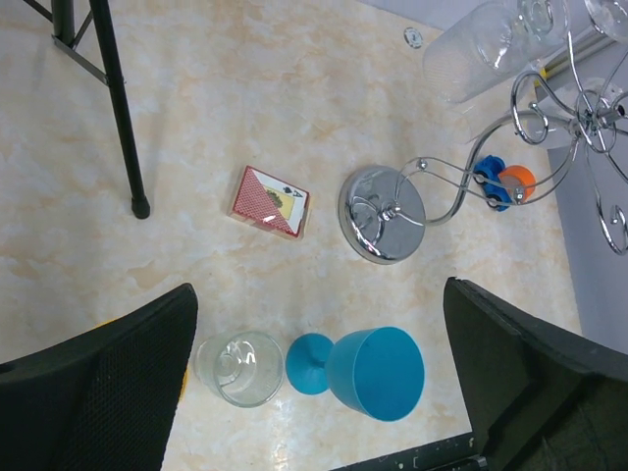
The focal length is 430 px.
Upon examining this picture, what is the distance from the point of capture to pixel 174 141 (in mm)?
515

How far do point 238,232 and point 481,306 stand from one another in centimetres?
43.6

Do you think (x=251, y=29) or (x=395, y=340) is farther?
(x=251, y=29)

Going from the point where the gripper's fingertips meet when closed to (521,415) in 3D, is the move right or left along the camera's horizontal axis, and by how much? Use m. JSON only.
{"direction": "right", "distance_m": 0.041}

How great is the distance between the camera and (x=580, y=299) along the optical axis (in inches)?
31.97

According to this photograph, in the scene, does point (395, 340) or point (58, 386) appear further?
point (395, 340)

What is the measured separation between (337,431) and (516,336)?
1.611 feet

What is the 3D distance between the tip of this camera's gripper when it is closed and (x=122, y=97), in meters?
0.32

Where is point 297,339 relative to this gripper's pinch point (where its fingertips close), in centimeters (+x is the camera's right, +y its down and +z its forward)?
(-2.4, 11.0, 38.3)

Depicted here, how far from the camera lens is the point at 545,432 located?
0.08 metres

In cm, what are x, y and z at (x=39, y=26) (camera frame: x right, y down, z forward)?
(-30.3, -23.1, 47.3)

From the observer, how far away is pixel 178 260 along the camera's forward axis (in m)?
0.49

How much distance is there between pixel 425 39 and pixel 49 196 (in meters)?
0.66

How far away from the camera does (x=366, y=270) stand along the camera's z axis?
60.1 cm

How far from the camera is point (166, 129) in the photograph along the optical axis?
0.51m

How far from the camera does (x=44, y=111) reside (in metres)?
0.46

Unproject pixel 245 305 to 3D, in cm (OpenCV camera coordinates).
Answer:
(-8.1, 8.4, 51.2)

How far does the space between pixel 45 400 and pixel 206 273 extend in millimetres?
440

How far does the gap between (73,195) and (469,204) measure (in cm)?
59.3

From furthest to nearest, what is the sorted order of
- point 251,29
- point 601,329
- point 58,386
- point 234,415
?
point 601,329
point 251,29
point 234,415
point 58,386

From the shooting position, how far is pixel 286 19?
2.070 ft

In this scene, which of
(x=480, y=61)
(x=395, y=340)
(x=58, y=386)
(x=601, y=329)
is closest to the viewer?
(x=58, y=386)

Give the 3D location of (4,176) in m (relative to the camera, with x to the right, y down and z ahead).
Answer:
(-0.309, -0.059, 0.428)

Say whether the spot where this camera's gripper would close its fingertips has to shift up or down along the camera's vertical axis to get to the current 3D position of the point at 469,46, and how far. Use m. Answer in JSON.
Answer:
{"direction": "up", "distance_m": 0.185}

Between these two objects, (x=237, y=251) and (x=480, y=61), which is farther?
(x=237, y=251)

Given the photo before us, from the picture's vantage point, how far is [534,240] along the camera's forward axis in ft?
2.59

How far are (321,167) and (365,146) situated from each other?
0.296ft
